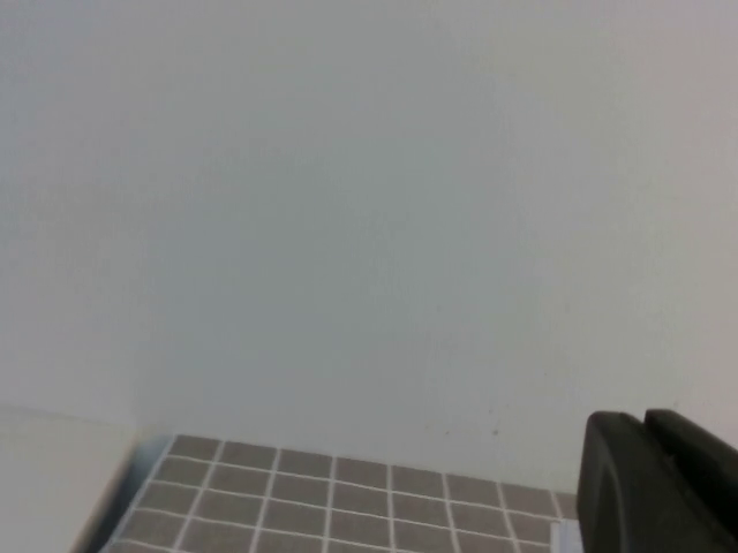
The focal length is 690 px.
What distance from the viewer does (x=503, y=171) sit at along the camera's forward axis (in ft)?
1.819

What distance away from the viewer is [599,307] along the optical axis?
1.946 ft

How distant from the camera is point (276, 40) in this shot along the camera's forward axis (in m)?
0.523

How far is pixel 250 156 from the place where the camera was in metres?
0.549

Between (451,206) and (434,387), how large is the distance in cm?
16.4

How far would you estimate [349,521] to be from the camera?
1.764 feet

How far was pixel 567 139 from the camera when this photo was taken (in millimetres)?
547

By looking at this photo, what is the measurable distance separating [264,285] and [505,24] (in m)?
0.280

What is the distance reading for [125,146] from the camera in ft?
1.792

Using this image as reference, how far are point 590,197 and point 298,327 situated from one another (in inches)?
10.49

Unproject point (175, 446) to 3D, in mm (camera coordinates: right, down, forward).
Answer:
(-171, 147, 609)

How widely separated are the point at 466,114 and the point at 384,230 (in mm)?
113

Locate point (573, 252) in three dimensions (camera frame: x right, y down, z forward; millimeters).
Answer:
(169, -22, 578)

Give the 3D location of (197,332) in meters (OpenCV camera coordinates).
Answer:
(-0.149, 0.045, 0.596)

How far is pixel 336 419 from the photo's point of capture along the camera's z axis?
624 millimetres

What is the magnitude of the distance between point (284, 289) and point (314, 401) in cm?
10.9

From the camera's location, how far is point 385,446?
24.85 inches

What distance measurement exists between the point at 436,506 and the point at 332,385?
0.442 feet
